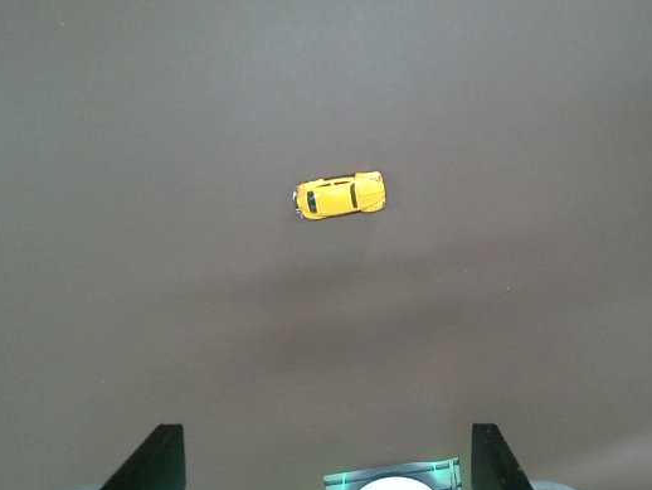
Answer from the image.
Distance of point column 276, row 73 from camera < 10 in? Yes or no? no
Could you estimate how far point column 385, row 313 is from the camera, in inches? 25
How do point column 599, row 397 and point column 443, row 47 compare, which is closer to the camera? point column 443, row 47
What distance is point column 342, row 103 from the camera at, in inches? 23
